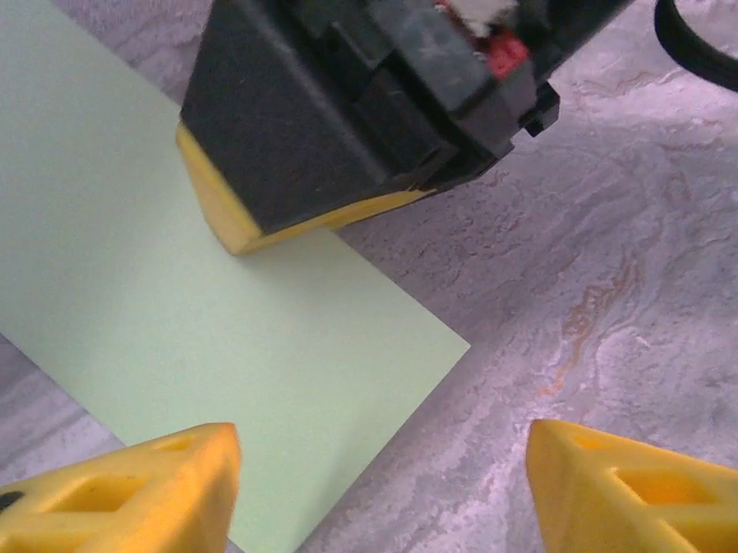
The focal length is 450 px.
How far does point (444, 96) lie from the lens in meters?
0.070

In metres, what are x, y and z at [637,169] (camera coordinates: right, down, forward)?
(0.122, -0.050, 0.208)

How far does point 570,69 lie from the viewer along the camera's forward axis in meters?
0.219

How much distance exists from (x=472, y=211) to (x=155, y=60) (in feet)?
0.485

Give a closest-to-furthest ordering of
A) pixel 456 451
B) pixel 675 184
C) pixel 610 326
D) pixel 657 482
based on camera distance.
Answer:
pixel 657 482, pixel 456 451, pixel 610 326, pixel 675 184

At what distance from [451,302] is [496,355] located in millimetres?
27

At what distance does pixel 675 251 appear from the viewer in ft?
0.655

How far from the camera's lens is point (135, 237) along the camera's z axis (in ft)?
0.534

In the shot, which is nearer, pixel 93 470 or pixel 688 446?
pixel 93 470

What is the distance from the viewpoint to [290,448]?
0.488ft

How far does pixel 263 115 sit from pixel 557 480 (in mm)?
94

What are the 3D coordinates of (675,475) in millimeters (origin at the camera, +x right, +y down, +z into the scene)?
(46, 31, 69)

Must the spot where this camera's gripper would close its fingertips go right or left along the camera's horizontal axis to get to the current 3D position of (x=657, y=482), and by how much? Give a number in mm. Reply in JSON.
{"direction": "right", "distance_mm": 43}

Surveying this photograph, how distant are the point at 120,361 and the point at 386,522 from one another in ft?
0.351

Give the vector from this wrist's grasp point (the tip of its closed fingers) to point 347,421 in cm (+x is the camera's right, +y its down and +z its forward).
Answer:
(-1.0, 1.2, 5.5)

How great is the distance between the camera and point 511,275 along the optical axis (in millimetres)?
185

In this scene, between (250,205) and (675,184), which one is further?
(675,184)

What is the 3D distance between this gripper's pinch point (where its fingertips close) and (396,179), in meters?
0.056

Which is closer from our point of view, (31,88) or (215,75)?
(215,75)

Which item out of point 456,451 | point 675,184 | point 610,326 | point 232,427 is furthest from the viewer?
point 675,184

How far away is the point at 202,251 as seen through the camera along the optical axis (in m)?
0.161

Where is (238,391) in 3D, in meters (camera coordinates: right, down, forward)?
(-0.046, 0.038, 0.152)

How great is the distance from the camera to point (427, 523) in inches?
6.16

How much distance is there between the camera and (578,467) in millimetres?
72

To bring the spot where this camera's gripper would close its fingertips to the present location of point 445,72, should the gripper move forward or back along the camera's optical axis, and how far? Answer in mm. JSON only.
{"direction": "back", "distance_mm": 24}

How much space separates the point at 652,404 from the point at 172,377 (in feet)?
0.600

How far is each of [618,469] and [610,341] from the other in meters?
0.130
